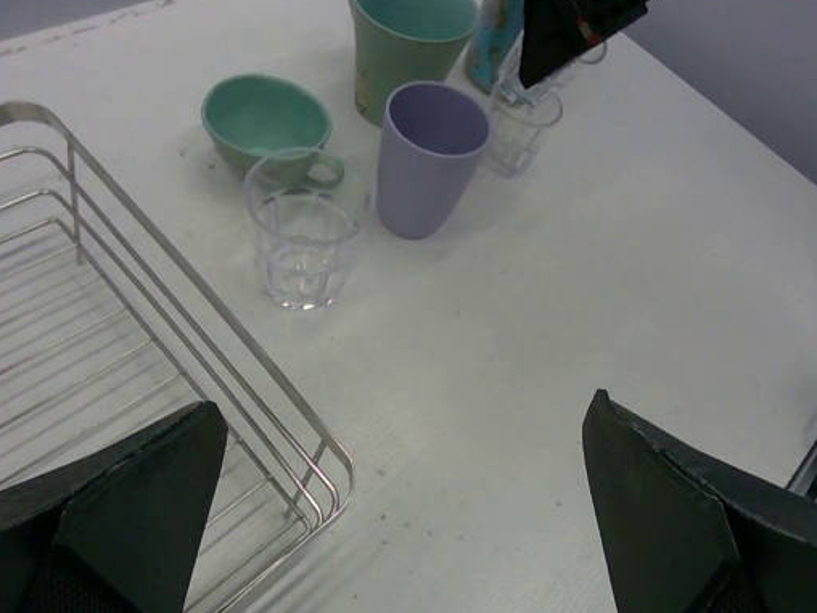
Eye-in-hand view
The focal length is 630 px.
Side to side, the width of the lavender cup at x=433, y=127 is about 6.9 cm.
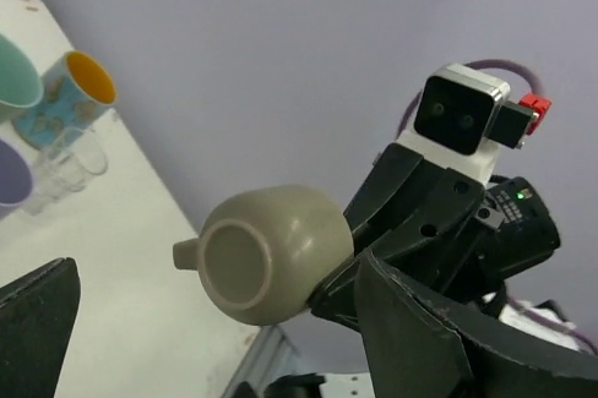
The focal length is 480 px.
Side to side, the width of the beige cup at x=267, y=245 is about 7.5 cm.
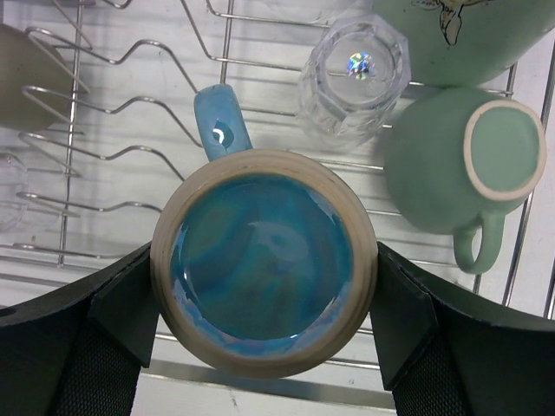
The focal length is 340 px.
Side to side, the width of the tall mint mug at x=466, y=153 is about 8.4 cm.
